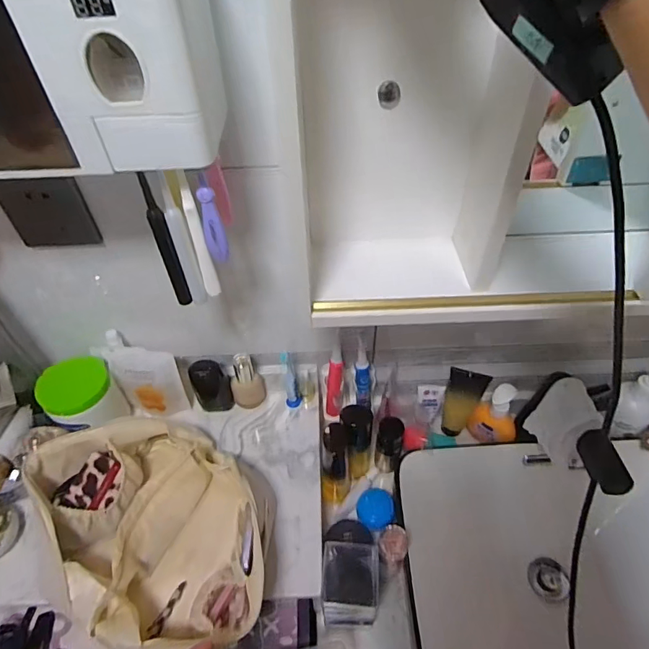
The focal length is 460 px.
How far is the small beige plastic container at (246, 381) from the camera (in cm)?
69.7
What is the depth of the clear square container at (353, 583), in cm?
58.1
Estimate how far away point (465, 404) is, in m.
0.71
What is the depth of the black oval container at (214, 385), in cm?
68.7
